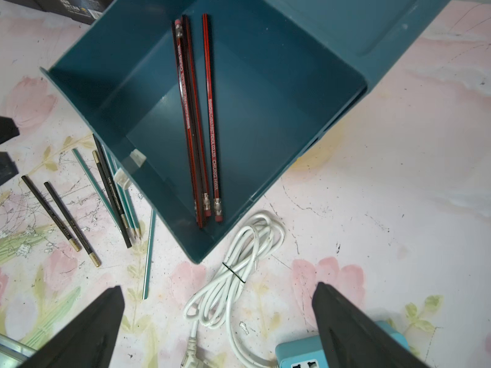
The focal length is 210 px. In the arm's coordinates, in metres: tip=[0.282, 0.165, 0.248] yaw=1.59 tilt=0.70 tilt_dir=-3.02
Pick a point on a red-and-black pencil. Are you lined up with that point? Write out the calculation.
Red-and-black pencil: at (205, 16)
Where the gripper would land if lowered vertically: (230, 252)
Error right in the image: about -0.019 m
Error up in the image: about 0.224 m
Image right, in the arm's axes = (cos(yaw), sin(yaw)) = (cos(1.59), sin(1.59)) = (-0.019, 1.000)
Image up, in the arm's axes = (-sin(yaw), cos(yaw)) = (-1.000, -0.019)
Move = error right * image right + error up * image up = -0.019 * (-0.019, 1.000) + 0.224 * (-1.000, -0.019) = (-0.224, -0.023) m
Target = tip + move = (0.282, 0.165) + (-0.224, -0.023) = (0.058, 0.142) m
Length of the move = sqrt((-0.224)^2 + (-0.023)^2) = 0.225 m
Lined up (within 0.02 m)? 0.225 >= 0.02, so no
